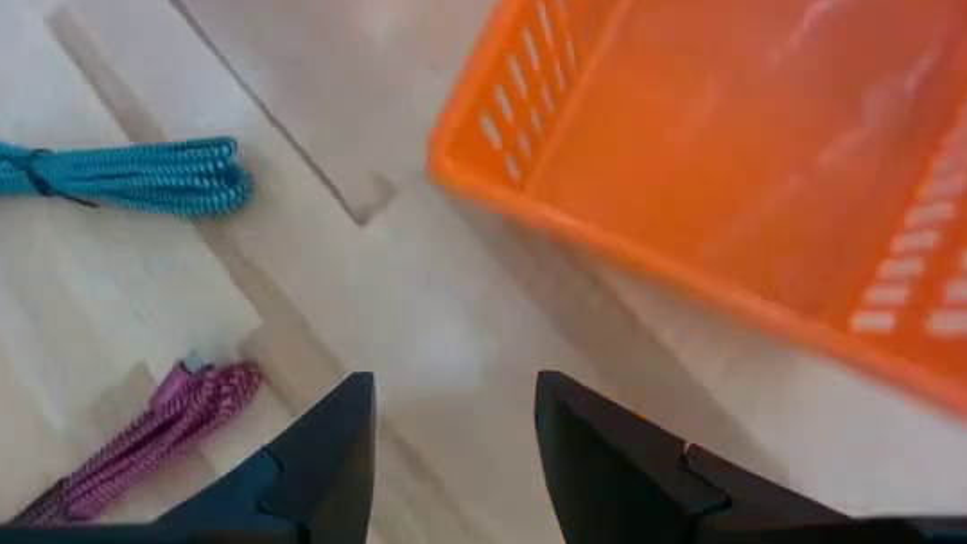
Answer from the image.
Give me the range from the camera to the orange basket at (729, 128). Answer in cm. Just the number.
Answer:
15.7
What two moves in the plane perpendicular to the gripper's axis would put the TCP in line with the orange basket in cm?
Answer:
7.5 right, then 4.5 up
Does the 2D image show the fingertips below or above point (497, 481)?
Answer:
above
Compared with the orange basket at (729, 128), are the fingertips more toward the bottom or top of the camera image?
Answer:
bottom
